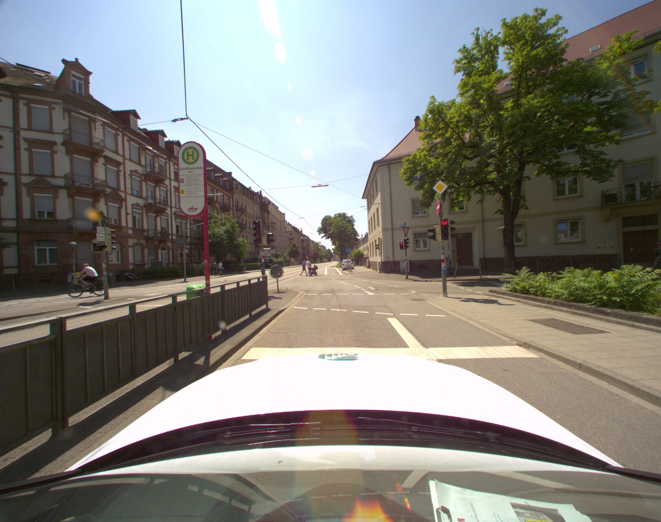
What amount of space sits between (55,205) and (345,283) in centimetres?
2499

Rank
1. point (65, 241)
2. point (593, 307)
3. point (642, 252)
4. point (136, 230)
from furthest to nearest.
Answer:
point (136, 230), point (65, 241), point (642, 252), point (593, 307)

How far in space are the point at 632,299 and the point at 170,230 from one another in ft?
128

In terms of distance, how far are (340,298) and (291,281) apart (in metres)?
9.41

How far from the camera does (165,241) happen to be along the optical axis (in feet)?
98.3

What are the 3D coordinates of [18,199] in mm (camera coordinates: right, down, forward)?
(-25259, -4718, 19750)

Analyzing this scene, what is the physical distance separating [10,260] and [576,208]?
42.0 metres

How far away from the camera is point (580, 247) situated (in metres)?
16.5

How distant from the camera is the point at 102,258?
22850mm

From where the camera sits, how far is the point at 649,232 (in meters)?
14.7

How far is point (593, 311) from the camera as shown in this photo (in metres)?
5.65

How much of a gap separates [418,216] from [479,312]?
16377 millimetres

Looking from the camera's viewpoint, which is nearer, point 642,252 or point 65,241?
point 642,252

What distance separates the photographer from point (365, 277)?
20.9 metres

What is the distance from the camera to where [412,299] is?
9590 mm

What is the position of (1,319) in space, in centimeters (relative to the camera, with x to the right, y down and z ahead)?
(-994, 177, 738)

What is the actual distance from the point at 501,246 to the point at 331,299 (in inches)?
640

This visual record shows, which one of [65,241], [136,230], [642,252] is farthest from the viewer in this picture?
[136,230]

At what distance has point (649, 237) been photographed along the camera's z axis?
48.1ft

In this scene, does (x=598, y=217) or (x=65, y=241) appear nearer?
(x=598, y=217)

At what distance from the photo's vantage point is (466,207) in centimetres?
2033

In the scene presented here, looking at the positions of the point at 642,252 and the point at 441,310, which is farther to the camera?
the point at 642,252

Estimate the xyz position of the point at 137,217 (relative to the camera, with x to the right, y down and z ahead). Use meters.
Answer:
(-22.13, -4.61, 27.63)
